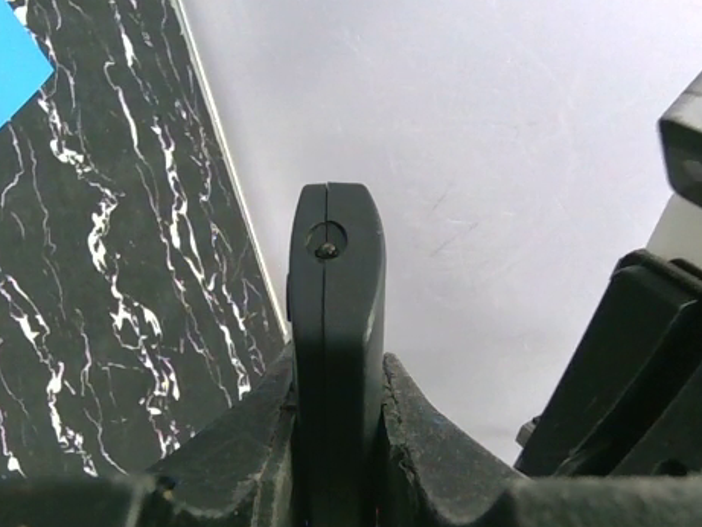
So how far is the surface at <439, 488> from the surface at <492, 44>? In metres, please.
0.653 meters.
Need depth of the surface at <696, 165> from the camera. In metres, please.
0.176 meters.
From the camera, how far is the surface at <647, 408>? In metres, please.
0.192 meters.
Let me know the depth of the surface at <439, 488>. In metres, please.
0.075 meters.
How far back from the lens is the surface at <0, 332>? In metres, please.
0.375 meters.
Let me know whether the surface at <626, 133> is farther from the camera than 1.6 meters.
No.
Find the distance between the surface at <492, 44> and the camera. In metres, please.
0.666 meters.
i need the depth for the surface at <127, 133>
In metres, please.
0.537 meters.
